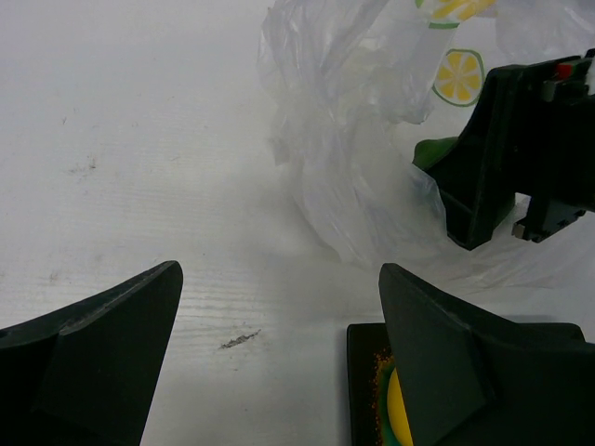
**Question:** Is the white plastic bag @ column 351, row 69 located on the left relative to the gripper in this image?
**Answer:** no

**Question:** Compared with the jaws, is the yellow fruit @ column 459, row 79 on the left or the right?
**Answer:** right

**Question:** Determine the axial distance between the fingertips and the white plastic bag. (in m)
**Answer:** 0.271 m

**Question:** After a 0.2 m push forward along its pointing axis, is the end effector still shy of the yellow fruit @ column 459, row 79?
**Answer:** yes

